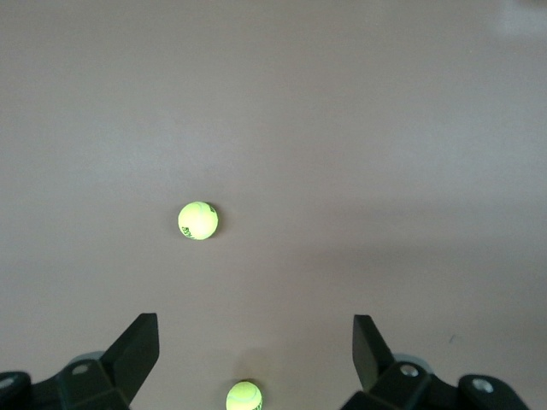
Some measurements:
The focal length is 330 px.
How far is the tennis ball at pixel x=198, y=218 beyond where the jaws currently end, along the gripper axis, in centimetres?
Approx. 40.4 centimetres.

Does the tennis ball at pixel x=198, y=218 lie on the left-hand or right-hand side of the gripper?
Going by the photo, left.

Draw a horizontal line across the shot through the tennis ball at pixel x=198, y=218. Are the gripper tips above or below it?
In the shot, the gripper tips are below the tennis ball at pixel x=198, y=218.

